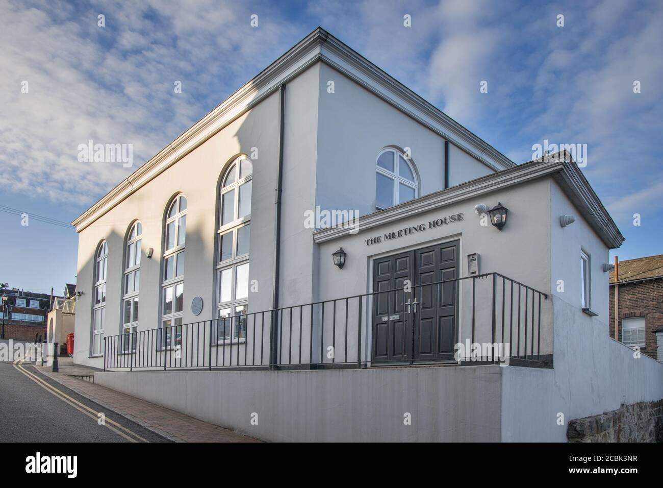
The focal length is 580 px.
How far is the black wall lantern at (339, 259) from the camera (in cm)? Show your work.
Edges: (332, 253), (343, 267)
Physical span: about 32.3 cm
Apparent span = sqrt((343 - 332)^2 + (267 - 253)^2) = 18 px
Distance from the camera = focal length * physical span / apparent span = 580 * 32.3 / 18 = 1040.8 cm
